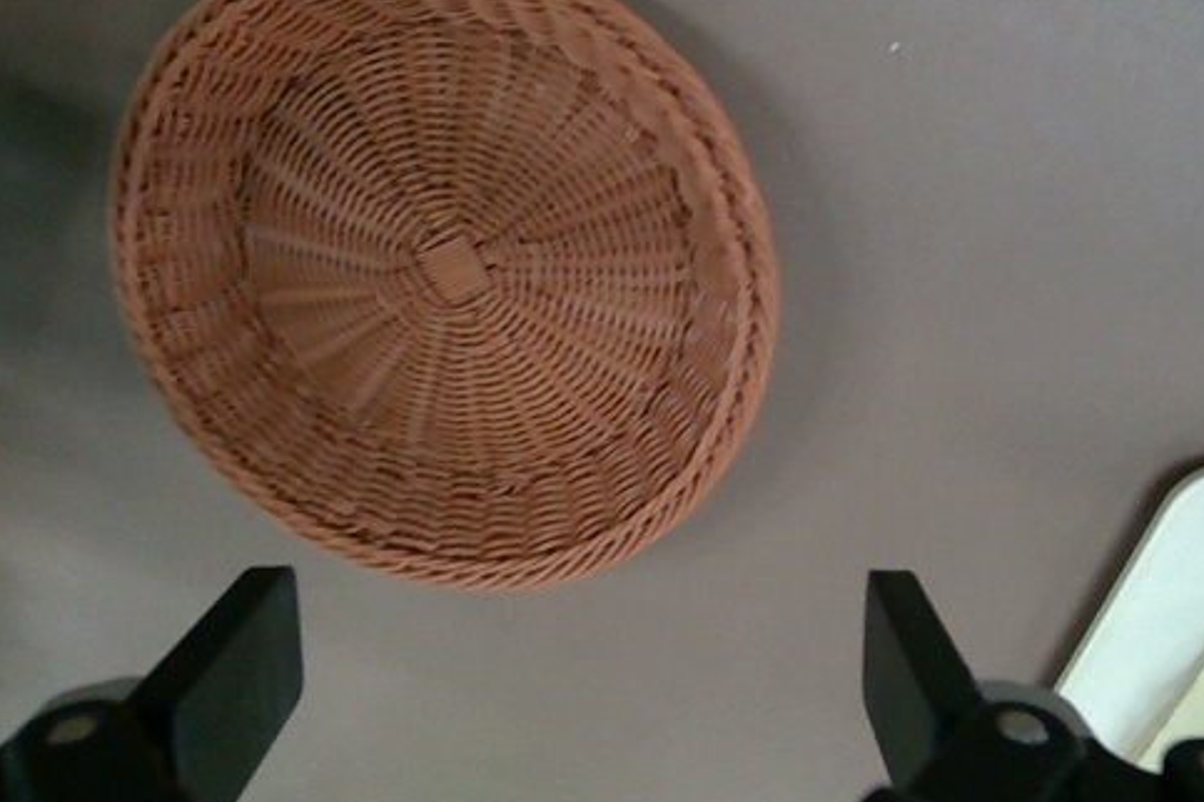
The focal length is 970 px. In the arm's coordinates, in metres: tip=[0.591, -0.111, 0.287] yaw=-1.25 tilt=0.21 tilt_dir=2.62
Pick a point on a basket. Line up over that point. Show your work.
Basket: at (444, 262)
Where the gripper would land: (717, 235)
Error right in the picture: about -0.129 m
Error up in the picture: about -0.028 m
Picture right, in the arm's axes = (cos(yaw), sin(yaw)) = (cos(-1.25), sin(-1.25)) = (0.315, -0.949)
Picture up, in the arm's axes = (-sin(yaw), cos(yaw)) = (0.949, 0.315)
Move = error right * picture right + error up * picture up = -0.129 * (0.315, -0.949) + (-0.028) * (0.949, 0.315) = (-0.067, 0.114) m
Target = tip + move = (0.591, -0.111) + (-0.067, 0.114) = (0.524, 0.003) m
Distance to move = sqrt((-0.067)^2 + 0.114^2) = 0.132 m
Lined up already (within 0.02 m)? 0.132 >= 0.02, so no
